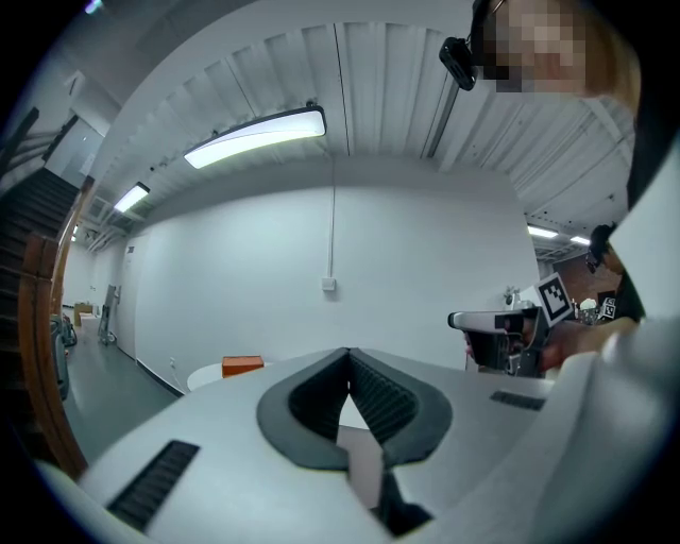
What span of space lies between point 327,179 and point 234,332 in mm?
1560

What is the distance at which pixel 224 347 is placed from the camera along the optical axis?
1107 millimetres

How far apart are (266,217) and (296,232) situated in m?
0.366

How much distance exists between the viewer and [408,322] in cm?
102.5

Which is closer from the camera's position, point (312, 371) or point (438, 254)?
point (312, 371)

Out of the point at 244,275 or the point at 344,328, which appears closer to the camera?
the point at 344,328

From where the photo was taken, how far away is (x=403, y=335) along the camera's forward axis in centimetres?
100.9

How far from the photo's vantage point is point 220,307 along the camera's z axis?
119.0cm

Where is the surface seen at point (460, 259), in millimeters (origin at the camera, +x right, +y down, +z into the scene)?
(916, -83, 1078)

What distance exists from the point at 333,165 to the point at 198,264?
1.684m

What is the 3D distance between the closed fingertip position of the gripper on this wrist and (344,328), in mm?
1009

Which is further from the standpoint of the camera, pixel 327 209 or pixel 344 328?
pixel 327 209

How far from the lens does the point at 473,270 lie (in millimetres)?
1049

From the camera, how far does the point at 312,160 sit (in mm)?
1430

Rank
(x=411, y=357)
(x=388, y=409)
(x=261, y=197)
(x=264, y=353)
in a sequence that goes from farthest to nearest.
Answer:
(x=261, y=197) > (x=264, y=353) > (x=411, y=357) > (x=388, y=409)

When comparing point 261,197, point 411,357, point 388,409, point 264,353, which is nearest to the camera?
point 388,409

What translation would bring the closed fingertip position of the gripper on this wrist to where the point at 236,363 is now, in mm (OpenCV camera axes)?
(-617, 487, 641)

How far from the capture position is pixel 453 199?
1.193 m

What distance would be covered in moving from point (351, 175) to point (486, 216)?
1296 mm

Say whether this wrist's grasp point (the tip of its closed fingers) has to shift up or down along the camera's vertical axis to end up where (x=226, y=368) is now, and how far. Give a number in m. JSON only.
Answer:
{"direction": "down", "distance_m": 0.499}

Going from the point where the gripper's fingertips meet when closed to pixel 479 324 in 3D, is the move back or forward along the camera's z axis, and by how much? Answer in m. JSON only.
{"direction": "forward", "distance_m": 0.060}

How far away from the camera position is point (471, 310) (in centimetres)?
98.6

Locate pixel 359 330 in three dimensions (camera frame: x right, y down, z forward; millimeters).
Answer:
(119, 411, 1045)

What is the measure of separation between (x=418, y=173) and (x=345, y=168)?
2.226 feet

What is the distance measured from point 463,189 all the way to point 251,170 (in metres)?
2.231

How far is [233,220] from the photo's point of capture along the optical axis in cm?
137.6

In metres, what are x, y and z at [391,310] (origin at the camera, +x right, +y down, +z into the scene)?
(0.338, 0.277, 1.055)
